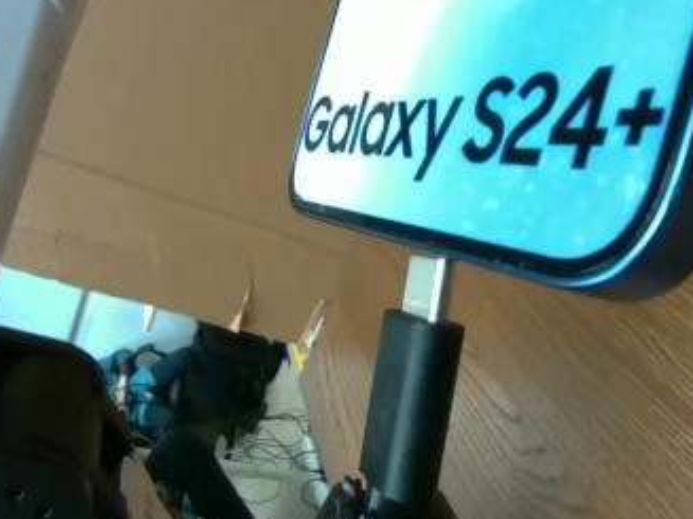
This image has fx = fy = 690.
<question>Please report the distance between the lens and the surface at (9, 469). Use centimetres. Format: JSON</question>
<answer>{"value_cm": 27.4}</answer>
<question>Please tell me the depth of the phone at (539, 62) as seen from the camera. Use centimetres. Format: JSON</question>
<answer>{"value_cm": 6.4}</answer>
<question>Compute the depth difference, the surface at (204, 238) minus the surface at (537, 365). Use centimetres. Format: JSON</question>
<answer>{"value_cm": 38.2}</answer>
